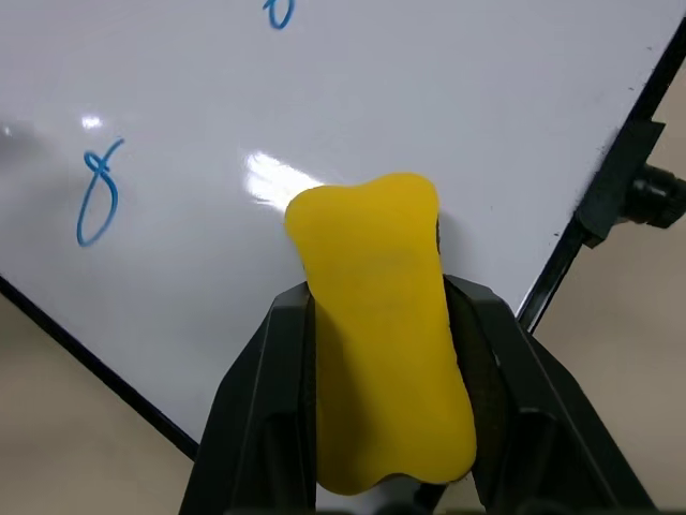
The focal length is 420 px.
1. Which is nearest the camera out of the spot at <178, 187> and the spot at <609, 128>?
spot at <609, 128>
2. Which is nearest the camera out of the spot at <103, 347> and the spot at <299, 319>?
spot at <299, 319>
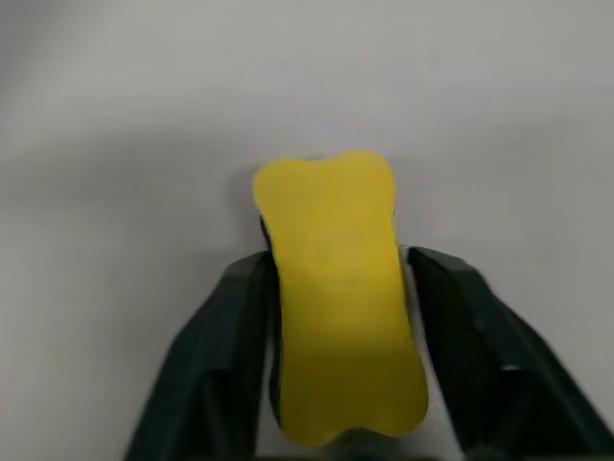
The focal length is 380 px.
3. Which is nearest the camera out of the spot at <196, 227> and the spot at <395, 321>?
spot at <395, 321>
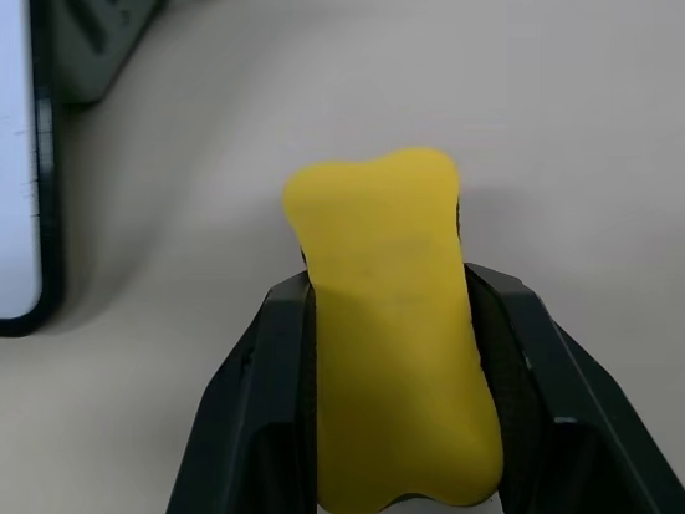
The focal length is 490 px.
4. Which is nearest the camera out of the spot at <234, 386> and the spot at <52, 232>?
spot at <234, 386>
